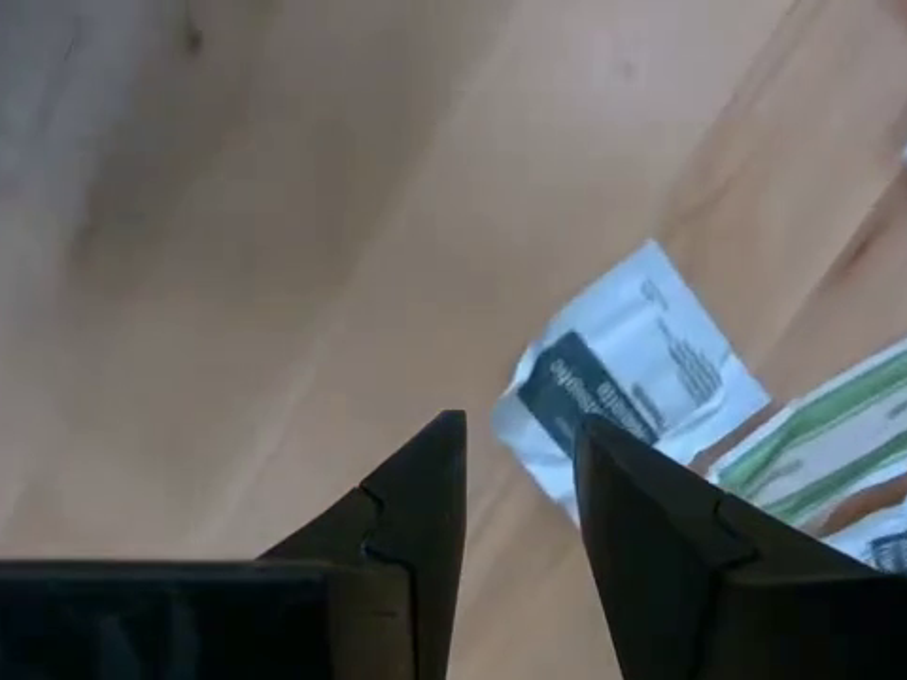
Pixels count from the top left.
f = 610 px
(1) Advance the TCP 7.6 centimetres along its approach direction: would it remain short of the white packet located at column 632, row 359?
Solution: no
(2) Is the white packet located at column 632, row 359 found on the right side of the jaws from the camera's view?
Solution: yes
